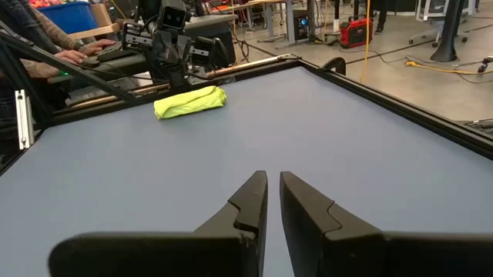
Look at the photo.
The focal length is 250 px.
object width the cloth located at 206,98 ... 5.4 centimetres
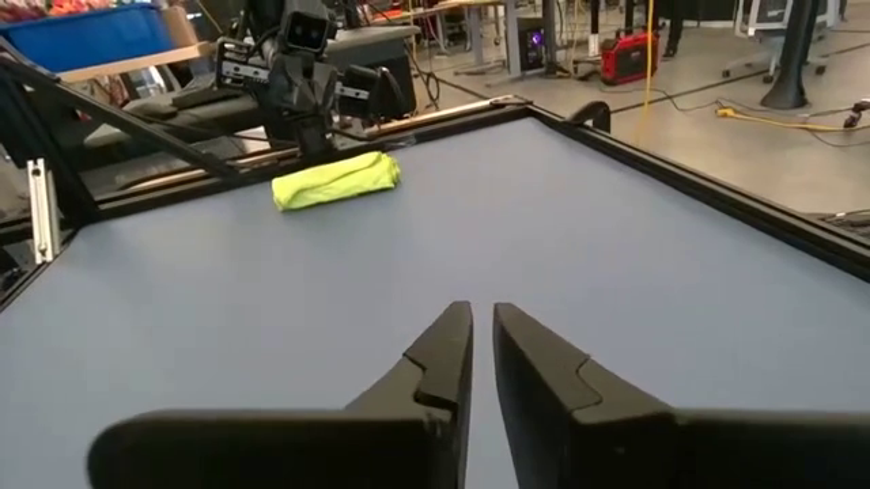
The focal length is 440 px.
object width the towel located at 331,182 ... 5.4 centimetres
